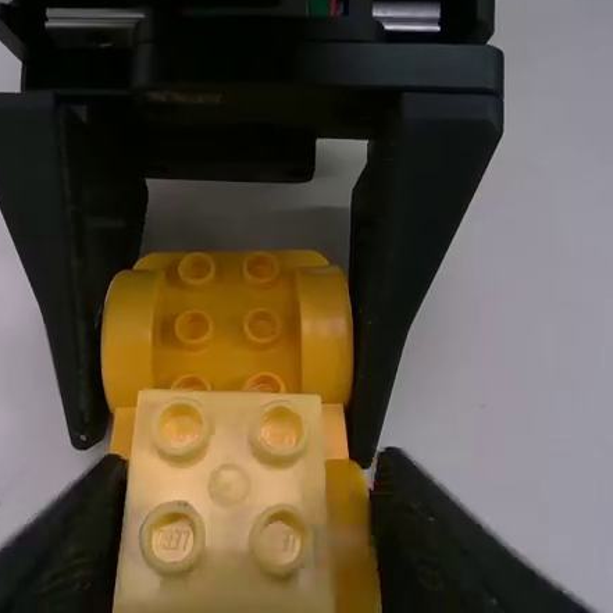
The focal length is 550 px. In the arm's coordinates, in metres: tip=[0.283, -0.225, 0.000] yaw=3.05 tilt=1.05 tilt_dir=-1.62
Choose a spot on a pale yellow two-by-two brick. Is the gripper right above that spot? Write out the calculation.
Pale yellow two-by-two brick: at (231, 485)
Going straight down, the gripper lands at: (252, 481)
Error right in the picture ≈ -0.003 m
Error up in the picture ≈ -0.002 m
Picture right, in the arm's axes = (cos(yaw), sin(yaw)) = (cos(3.05), sin(3.05)) = (-0.996, 0.091)
Picture up, in the arm's axes = (-sin(yaw), cos(yaw)) = (-0.091, -0.996)
Move = error right × picture right + error up × picture up = -0.003 × (-0.996, 0.091) + (-0.002) × (-0.091, -0.996) = (0.003, 0.002) m
Target = tip + move = (0.283, -0.225) + (0.003, 0.002) = (0.286, -0.223) m
Length of the move = √(0.003² + 0.002²) = 0.004 m
Lined up (within 0.02 m)? 0.004 < 0.02, so yes
